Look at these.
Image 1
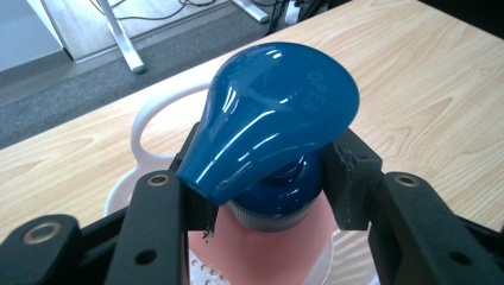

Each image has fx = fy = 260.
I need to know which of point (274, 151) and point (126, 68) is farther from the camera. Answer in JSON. {"estimate": "point (126, 68)"}
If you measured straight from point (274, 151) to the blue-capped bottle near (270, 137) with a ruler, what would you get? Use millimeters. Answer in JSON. {"estimate_mm": 4}
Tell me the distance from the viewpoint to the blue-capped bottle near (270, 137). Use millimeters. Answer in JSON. {"estimate_mm": 68}
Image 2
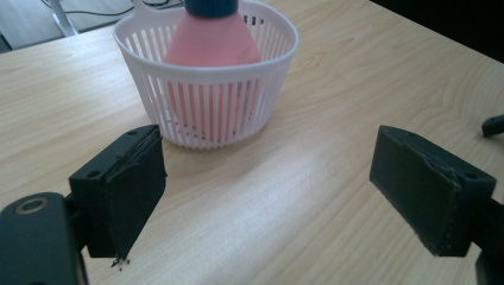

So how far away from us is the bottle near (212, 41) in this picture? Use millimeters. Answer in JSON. {"estimate_mm": 178}
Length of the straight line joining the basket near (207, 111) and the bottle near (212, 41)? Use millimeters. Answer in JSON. {"estimate_mm": 52}
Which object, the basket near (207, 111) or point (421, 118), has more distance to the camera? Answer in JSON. {"estimate": "point (421, 118)"}
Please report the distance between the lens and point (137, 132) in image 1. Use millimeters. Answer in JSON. {"estimate_mm": 119}
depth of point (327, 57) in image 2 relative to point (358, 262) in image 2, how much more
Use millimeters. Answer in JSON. {"estimate_mm": 170}
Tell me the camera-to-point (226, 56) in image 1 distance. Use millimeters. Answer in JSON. {"estimate_mm": 349}
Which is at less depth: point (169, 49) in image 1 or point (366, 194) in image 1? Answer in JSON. {"estimate": "point (366, 194) in image 1"}
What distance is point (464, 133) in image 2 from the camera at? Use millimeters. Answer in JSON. {"estimate_mm": 295}
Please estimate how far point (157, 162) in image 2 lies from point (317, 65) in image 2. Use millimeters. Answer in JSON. {"estimate_mm": 305}
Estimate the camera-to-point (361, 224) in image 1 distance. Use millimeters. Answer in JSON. {"estimate_mm": 86}
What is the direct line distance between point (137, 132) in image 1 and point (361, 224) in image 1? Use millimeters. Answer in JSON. {"estimate_mm": 101}
